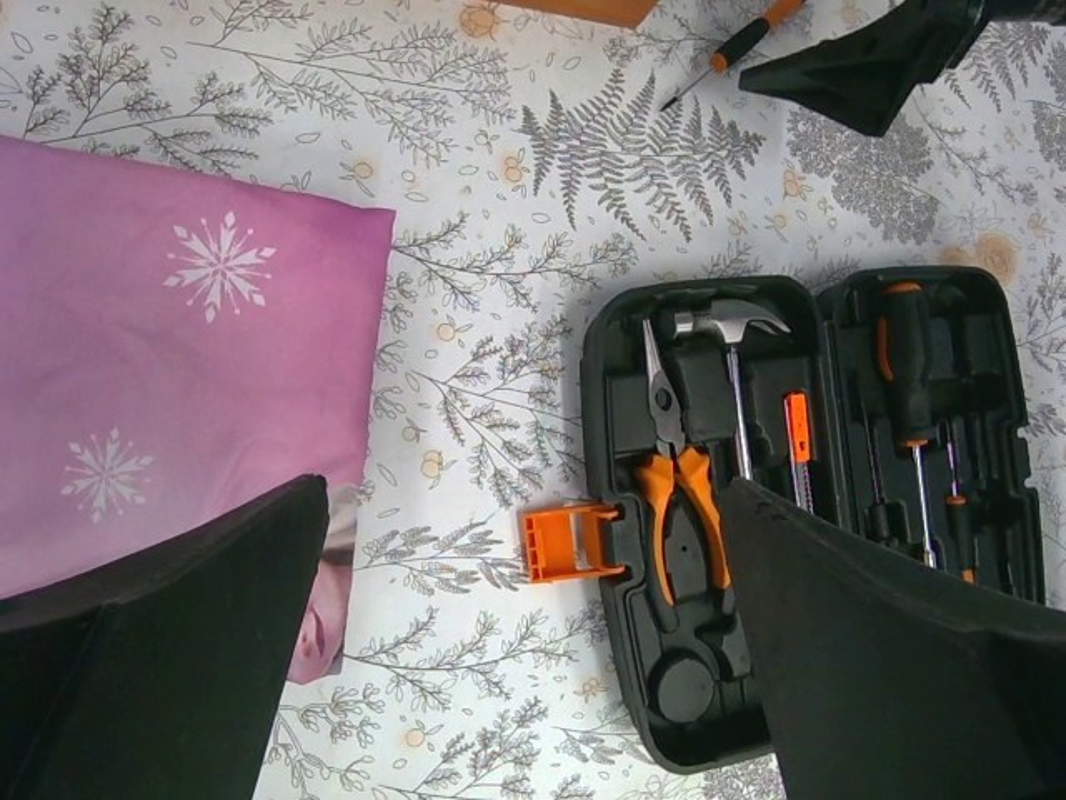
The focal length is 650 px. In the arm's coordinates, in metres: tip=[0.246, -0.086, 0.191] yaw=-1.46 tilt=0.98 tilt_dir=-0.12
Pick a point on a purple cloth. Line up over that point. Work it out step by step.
Purple cloth: at (190, 315)
Where the gripper would land: (410, 468)
Offset right in the image: about -0.094 m
Offset up in the image: about 0.062 m
Image right, in the arm's axes = (cos(yaw), sin(yaw)) = (cos(-1.46), sin(-1.46)) = (0.111, -0.994)
Image up, in the arm's axes = (-sin(yaw), cos(yaw)) = (0.994, 0.111)
Move = offset right * image right + offset up * image up = -0.094 * (0.111, -0.994) + 0.062 * (0.994, 0.111) = (0.051, 0.100) m
Goal = tip + move = (0.246, -0.086) + (0.051, 0.100) = (0.297, 0.014) m
Distance to move = sqrt(0.051^2 + 0.100^2) = 0.112 m
Lined up already (within 0.02 m)? 0.112 >= 0.02, so no
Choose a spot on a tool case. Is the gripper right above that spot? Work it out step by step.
Tool case: at (683, 665)
Where the gripper would land: (410, 468)
Offset right in the image: about 0.140 m
Offset up in the image: about -0.105 m
Image right, in the arm's axes = (cos(yaw), sin(yaw)) = (cos(-1.46), sin(-1.46)) = (0.111, -0.994)
Image up, in the arm's axes = (-sin(yaw), cos(yaw)) = (0.994, 0.111)
Move = offset right * image right + offset up * image up = 0.140 * (0.111, -0.994) + (-0.105) * (0.994, 0.111) = (-0.089, -0.151) m
Goal = tip + move = (0.246, -0.086) + (-0.089, -0.151) = (0.157, -0.237) m
Distance to move = sqrt((-0.089)^2 + (-0.151)^2) = 0.175 m
Lined up (within 0.02 m)? 0.175 >= 0.02, so no
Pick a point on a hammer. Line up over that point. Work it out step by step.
Hammer: at (727, 320)
Where the gripper would land: (410, 468)
Offset right in the image: about 0.167 m
Offset up in the image: about 0.079 m
Image right, in the arm's axes = (cos(yaw), sin(yaw)) = (cos(-1.46), sin(-1.46)) = (0.111, -0.994)
Image up, in the arm's axes = (-sin(yaw), cos(yaw)) = (0.994, 0.111)
Move = offset right * image right + offset up * image up = 0.167 * (0.111, -0.994) + 0.079 * (0.994, 0.111) = (0.097, -0.157) m
Goal = tip + move = (0.246, -0.086) + (0.097, -0.157) = (0.343, -0.243) m
Distance to move = sqrt(0.097^2 + (-0.157)^2) = 0.185 m
Lined up already (within 0.02 m)? 0.185 >= 0.02, so no
